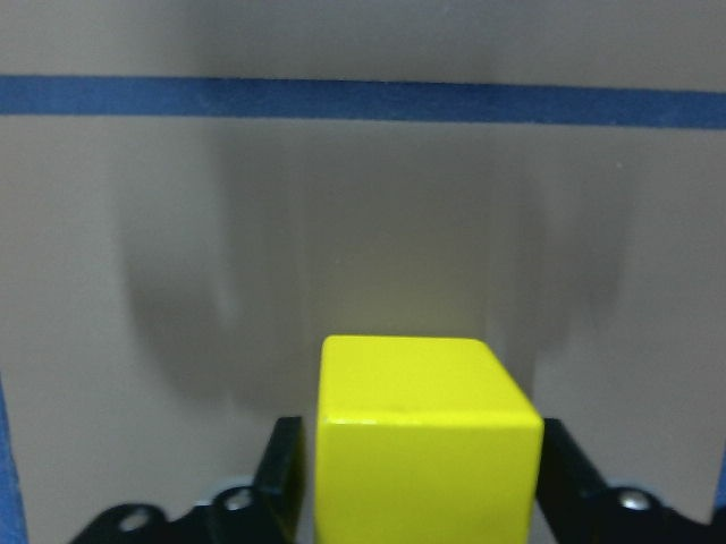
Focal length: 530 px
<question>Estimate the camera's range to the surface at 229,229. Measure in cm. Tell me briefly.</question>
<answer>I'd estimate 15.7 centimeters.</answer>
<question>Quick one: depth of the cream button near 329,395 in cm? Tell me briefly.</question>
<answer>I don't see a cream button.</answer>
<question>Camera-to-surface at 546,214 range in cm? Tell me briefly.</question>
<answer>Maybe 16.1 centimeters.</answer>
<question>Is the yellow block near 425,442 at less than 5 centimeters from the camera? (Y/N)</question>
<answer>N</answer>
